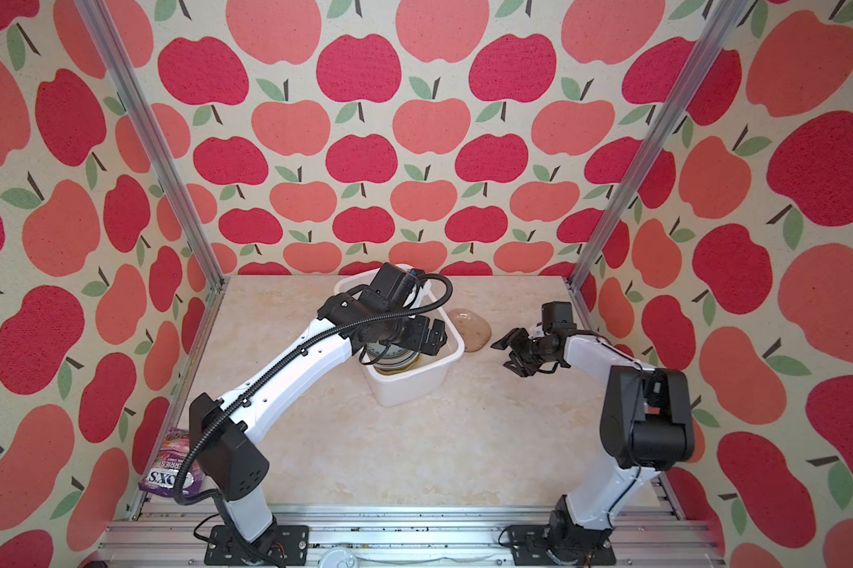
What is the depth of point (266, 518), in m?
0.639
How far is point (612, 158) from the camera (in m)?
0.957
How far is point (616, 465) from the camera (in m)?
0.535
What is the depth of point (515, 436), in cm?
90.6
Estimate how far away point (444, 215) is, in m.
1.109
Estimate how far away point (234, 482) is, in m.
0.448
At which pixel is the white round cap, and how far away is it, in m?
(338, 567), 0.682 m
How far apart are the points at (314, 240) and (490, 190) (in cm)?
53.3
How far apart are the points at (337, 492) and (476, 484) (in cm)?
30.9
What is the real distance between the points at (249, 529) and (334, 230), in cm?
80.4
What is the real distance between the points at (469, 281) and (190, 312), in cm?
86.6
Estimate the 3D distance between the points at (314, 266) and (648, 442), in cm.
99.0
